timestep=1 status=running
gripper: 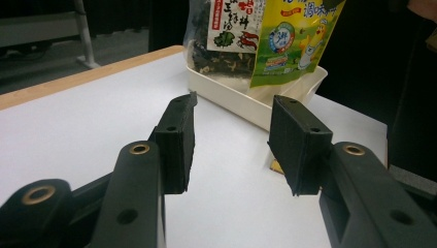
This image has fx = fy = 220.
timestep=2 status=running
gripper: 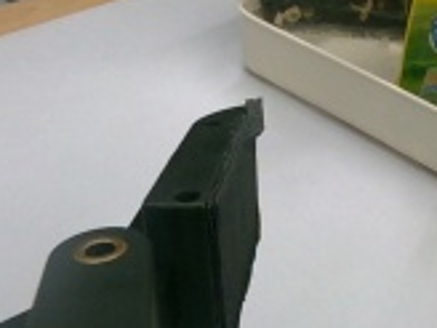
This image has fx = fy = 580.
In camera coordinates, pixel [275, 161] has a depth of 14.2 inches.
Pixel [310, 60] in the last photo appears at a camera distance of 14.8 inches.
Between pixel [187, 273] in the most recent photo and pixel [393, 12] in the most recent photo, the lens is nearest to pixel [187, 273] in the most recent photo.
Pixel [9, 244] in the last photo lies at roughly 11.8 inches from the camera.
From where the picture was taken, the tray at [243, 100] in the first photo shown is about 14.7 inches away.
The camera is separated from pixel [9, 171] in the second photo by 13.4 inches.
